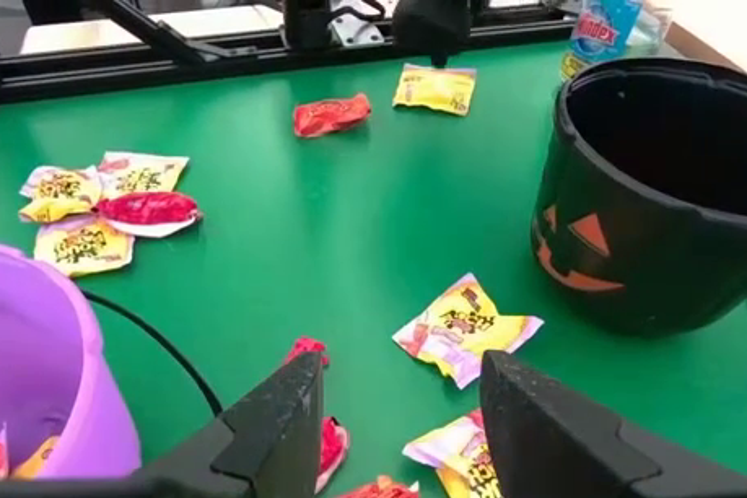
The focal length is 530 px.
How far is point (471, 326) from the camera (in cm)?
36.5
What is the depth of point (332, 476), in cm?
31.8
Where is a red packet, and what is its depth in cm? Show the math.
Pixel: (326, 116)
Opposite edges: (295, 123), (370, 108)
Span in the image = √((370 - 295)² + (123 - 108)²) = 76 px
Physical span ≈ 7.8 cm
Depth = focal length · physical span / span in the image = 530 · 7.8 / 76 = 54.4 cm
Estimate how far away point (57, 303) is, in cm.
25.1
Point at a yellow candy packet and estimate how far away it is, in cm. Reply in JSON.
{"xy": [453, 449], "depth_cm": 31.0}
